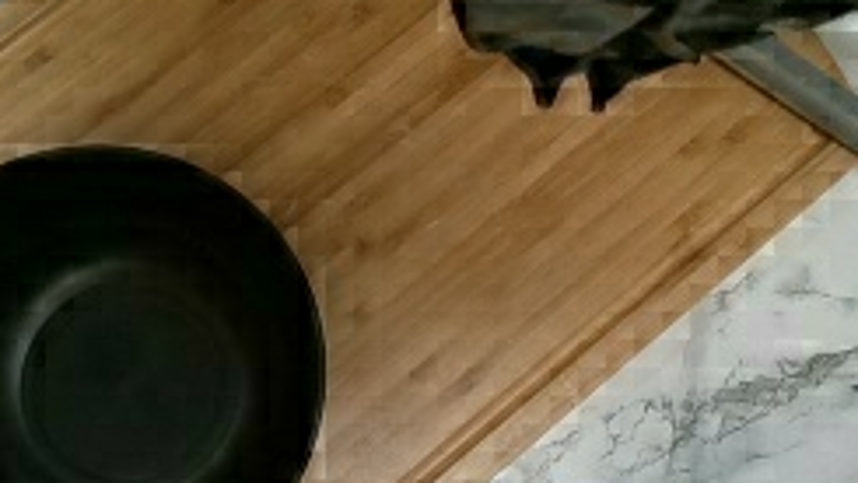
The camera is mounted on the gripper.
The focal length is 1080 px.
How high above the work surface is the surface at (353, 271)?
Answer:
1.6 cm
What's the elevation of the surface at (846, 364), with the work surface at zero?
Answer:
0.0 cm
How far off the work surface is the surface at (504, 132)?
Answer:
1.5 cm
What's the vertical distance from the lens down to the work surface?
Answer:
47.1 cm
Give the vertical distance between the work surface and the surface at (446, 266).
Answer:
1.5 cm
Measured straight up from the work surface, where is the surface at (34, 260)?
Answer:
3.5 cm
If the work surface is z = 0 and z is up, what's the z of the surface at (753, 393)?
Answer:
0.0 cm
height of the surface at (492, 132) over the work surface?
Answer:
1.5 cm
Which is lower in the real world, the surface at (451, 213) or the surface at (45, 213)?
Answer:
The surface at (451, 213)
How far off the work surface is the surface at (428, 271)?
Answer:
1.5 cm
